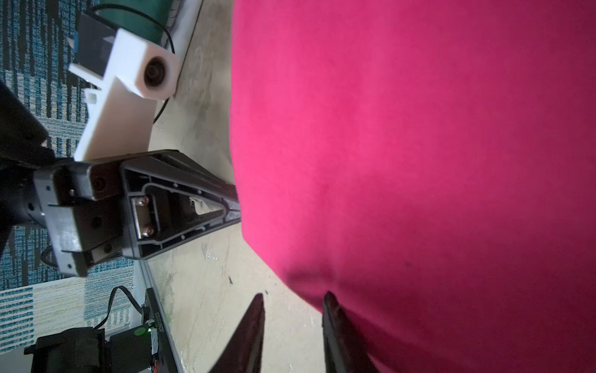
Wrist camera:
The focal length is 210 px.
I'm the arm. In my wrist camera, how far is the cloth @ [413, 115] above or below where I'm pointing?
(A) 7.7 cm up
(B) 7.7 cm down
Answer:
A
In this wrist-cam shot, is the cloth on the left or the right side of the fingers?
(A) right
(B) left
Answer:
A
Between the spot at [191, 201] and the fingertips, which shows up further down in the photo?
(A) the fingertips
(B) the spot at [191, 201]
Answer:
A
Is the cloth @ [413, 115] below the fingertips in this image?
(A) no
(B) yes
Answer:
A
